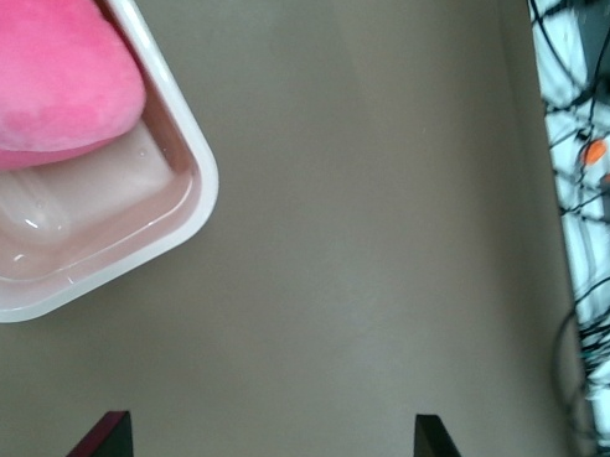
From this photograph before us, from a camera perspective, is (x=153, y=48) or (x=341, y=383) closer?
(x=153, y=48)

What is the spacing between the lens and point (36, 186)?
18.99 inches

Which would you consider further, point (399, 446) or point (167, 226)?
point (399, 446)

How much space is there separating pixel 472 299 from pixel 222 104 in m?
0.444

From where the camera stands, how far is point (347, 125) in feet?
1.850

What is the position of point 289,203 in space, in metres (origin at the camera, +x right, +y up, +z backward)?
(-0.018, 0.029, -0.572)

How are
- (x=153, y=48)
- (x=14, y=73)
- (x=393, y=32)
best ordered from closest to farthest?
(x=14, y=73) < (x=153, y=48) < (x=393, y=32)

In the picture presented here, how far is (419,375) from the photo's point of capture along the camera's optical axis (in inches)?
27.92

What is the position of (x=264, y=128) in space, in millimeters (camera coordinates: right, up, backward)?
(-44, 110, -537)

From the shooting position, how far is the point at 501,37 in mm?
585

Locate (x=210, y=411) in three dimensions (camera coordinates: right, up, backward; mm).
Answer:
(-126, -244, -626)

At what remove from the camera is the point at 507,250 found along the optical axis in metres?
0.686

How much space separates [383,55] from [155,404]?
507 mm

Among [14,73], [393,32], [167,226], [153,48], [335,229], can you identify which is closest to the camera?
[14,73]

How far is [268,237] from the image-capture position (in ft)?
1.891

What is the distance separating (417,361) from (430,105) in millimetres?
363

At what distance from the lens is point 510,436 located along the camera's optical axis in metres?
0.811

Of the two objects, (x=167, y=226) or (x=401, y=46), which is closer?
(x=167, y=226)

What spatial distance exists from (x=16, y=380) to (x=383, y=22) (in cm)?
58.1

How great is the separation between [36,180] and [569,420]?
921 mm

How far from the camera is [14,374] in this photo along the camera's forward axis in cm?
53.9

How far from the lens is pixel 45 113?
340 millimetres

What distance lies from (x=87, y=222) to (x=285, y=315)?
0.259 metres
